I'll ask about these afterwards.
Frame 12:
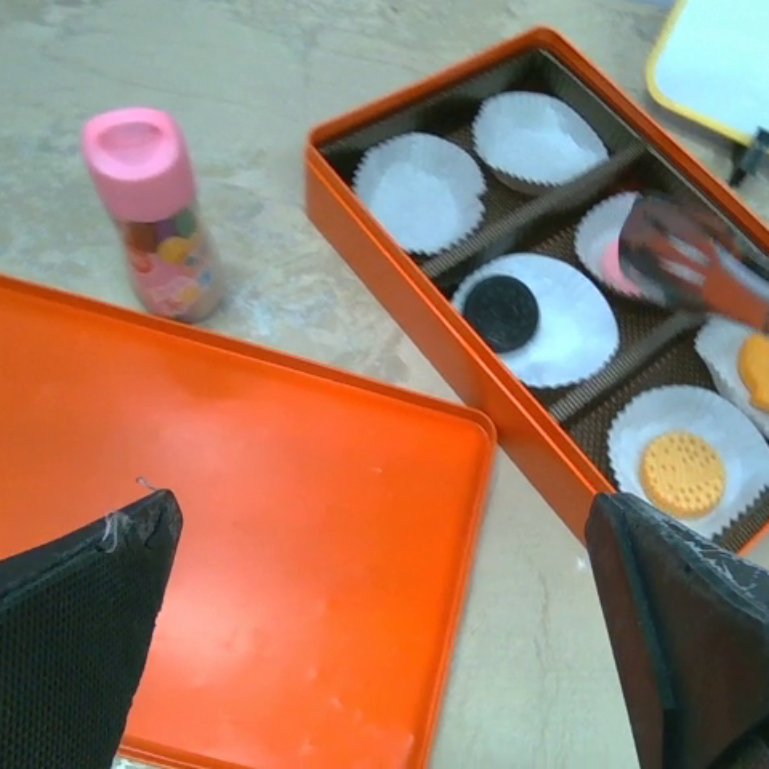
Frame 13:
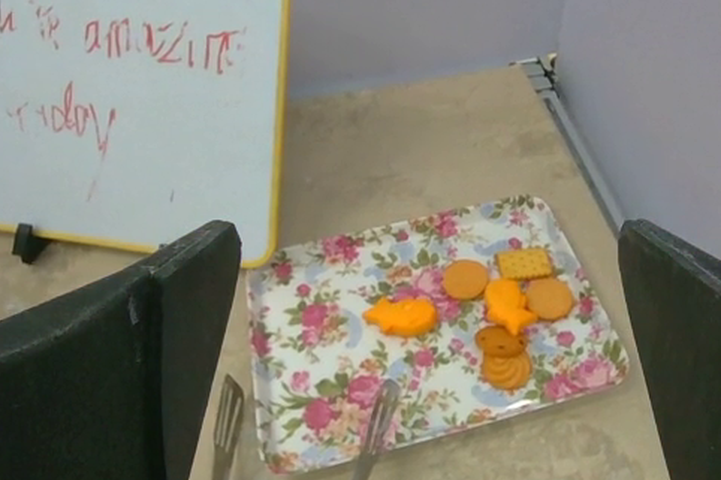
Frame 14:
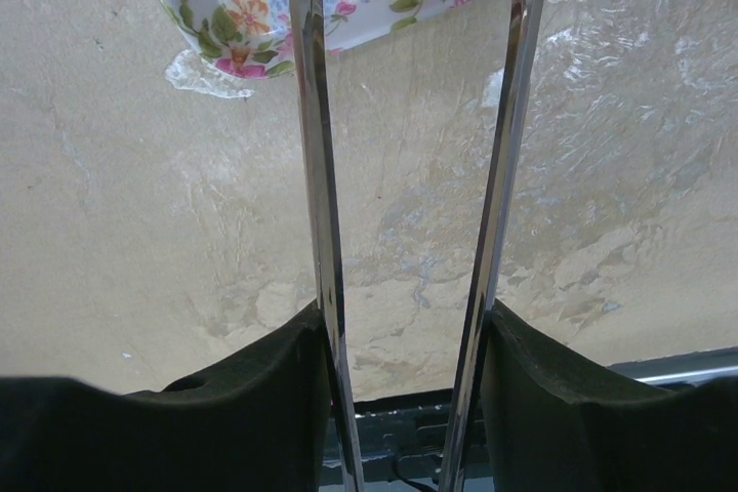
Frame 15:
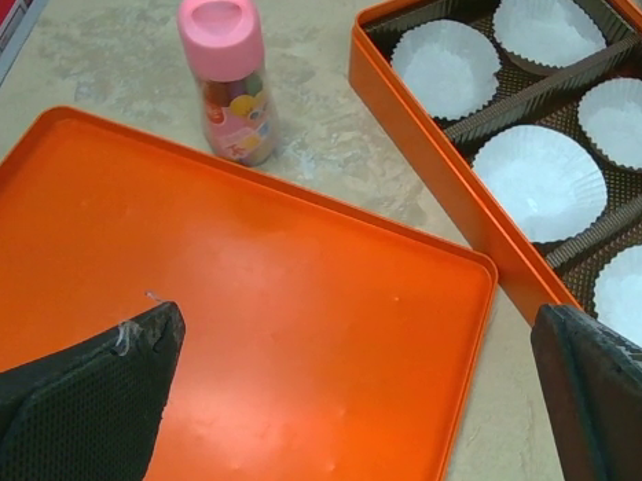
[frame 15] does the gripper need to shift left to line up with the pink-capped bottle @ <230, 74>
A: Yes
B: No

A

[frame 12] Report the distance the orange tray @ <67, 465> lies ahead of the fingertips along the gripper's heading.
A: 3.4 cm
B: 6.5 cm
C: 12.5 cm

C

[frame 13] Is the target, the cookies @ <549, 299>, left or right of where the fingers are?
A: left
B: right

B

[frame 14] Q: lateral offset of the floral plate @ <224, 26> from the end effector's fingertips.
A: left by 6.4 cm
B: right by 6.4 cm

A

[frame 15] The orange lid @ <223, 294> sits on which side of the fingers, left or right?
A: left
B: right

A

